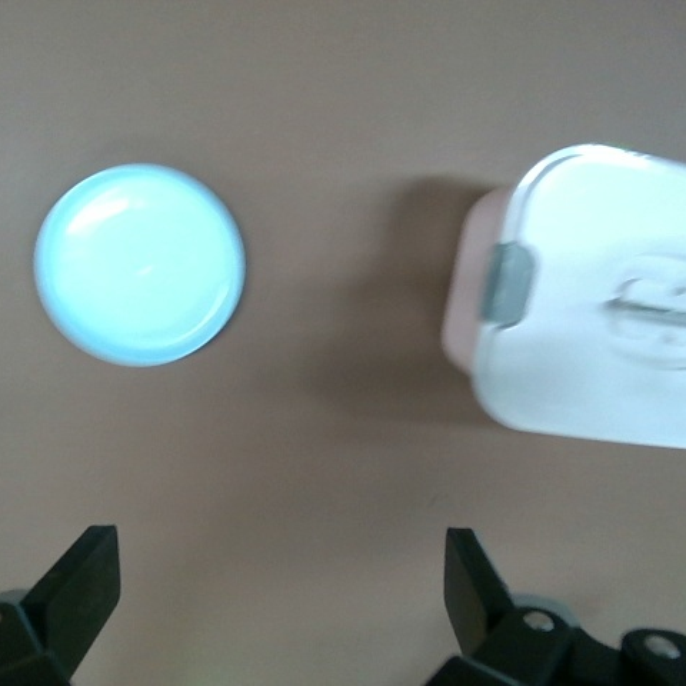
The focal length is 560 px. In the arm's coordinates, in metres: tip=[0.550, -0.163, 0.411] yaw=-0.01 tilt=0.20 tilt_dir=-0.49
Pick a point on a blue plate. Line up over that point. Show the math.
Blue plate: at (137, 250)
Where the gripper would land: (235, 339)
Offset right in the picture ≈ -0.089 m
Offset up in the picture ≈ 0.092 m
Picture right, in the arm's axes = (cos(yaw), sin(yaw)) = (cos(-0.01), sin(-0.01)) = (1.000, -0.010)
Picture up, in the arm's axes = (-sin(yaw), cos(yaw)) = (0.010, 1.000)
Move = offset right · picture right + offset up · picture up = -0.089 · (1.000, -0.010) + 0.092 · (0.010, 1.000) = (-0.088, 0.093) m
Goal = tip + move = (0.550, -0.163) + (-0.088, 0.093) = (0.462, -0.070) m
Length of the move = √((-0.088)² + 0.093²) = 0.128 m
Lined up already (within 0.02 m)? 0.128 ≥ 0.02, so no
